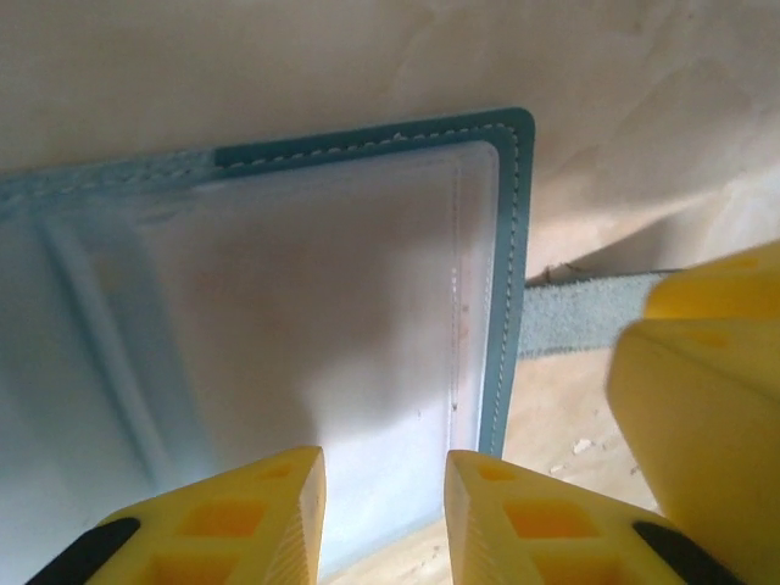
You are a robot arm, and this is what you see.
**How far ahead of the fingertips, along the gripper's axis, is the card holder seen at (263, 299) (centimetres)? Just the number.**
0.8

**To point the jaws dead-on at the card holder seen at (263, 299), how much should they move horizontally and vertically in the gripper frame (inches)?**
0.9 to the left / 1.3 up

